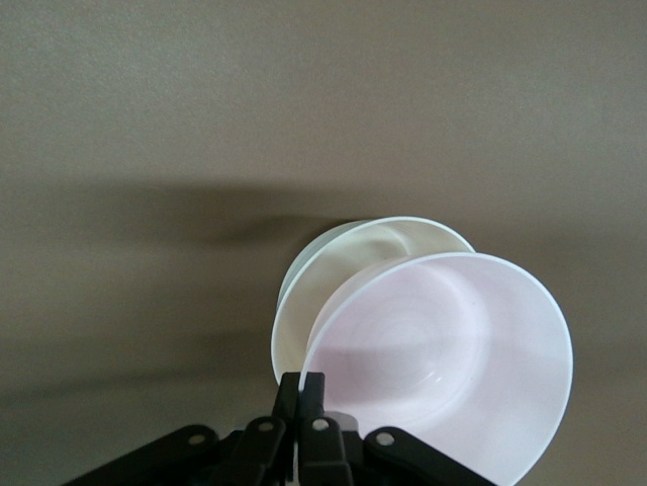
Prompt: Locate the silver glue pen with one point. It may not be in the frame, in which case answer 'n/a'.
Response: n/a

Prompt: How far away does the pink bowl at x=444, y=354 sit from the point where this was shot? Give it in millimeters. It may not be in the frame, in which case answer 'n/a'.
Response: About 200 mm

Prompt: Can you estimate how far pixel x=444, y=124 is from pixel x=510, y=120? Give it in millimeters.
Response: About 46 mm

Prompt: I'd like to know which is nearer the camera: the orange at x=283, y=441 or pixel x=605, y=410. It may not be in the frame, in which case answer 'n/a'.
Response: n/a

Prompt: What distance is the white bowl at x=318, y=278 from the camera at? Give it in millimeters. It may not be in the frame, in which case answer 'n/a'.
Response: About 224 mm

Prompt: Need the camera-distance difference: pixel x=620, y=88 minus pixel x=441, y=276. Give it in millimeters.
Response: About 62 mm

